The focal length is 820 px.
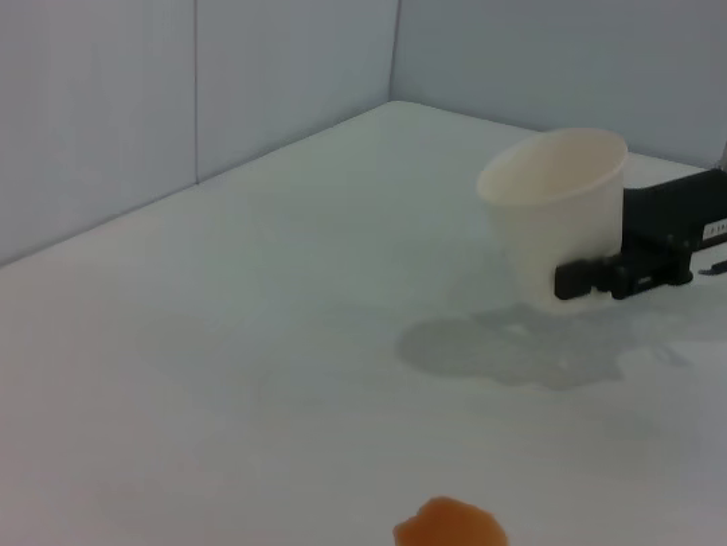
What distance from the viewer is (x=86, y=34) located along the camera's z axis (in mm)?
540

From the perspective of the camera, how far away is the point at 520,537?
372 millimetres

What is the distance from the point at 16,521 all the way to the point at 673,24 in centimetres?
75.1

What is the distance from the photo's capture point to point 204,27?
0.643 m

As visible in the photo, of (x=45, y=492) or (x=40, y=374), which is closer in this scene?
(x=45, y=492)

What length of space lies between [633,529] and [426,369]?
0.485 feet

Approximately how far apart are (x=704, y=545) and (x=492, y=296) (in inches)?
9.15

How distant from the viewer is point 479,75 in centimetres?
93.8

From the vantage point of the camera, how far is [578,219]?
1.368ft

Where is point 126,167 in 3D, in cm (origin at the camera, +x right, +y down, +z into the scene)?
(-17.6, -7.8, 61.3)

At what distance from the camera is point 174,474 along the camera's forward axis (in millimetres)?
384

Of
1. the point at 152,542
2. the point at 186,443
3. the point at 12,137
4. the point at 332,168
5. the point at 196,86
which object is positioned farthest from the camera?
the point at 332,168

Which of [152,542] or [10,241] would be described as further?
[10,241]

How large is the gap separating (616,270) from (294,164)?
401 millimetres

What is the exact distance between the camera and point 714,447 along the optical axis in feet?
1.466

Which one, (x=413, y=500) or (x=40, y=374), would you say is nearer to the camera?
(x=413, y=500)

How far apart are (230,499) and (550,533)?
147mm

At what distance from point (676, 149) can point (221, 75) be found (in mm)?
491

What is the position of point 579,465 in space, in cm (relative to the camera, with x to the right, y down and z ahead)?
(11.1, 9.9, 42.0)

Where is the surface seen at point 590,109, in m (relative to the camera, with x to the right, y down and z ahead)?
(0.247, -0.178, 0.897)

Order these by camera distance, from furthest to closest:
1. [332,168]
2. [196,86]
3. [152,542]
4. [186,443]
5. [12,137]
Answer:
[332,168] > [196,86] > [12,137] > [186,443] > [152,542]

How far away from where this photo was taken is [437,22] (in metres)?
0.934

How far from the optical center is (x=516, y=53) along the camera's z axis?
909mm
